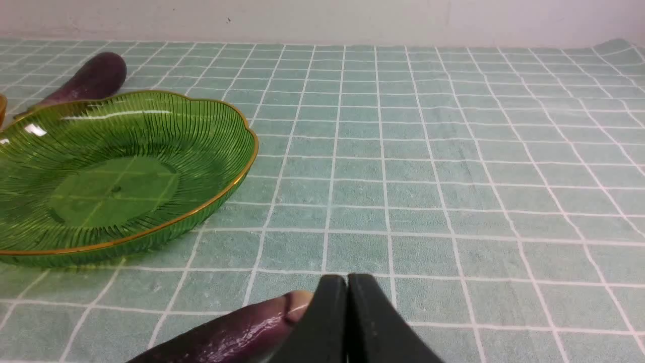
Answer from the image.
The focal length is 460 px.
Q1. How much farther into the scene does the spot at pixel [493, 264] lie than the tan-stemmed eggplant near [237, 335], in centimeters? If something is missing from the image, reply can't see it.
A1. around 8.6 cm

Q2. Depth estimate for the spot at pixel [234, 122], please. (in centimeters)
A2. around 44.0 cm

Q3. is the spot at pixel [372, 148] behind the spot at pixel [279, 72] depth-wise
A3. no

